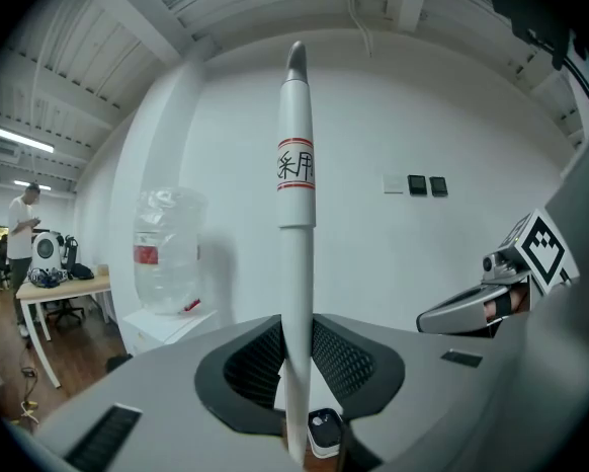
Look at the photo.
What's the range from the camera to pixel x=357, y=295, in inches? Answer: 23.5 in
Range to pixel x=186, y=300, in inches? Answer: 18.1 in
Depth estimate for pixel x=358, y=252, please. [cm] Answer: 60.4 cm
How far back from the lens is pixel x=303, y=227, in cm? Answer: 9.0 cm
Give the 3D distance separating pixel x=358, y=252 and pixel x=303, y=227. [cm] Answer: 58.3 cm
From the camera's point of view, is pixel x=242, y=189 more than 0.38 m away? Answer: Yes
